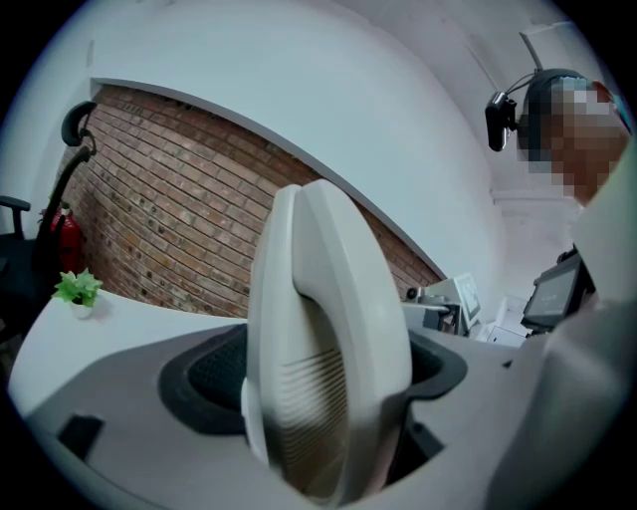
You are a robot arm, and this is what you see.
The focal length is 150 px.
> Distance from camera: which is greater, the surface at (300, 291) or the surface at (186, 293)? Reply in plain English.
That's the surface at (186, 293).
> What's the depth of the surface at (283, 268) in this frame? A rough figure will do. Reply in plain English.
3 inches.
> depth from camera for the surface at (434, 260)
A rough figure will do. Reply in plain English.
Roughly 33 inches.
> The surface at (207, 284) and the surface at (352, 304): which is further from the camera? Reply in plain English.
I'd go with the surface at (207, 284).
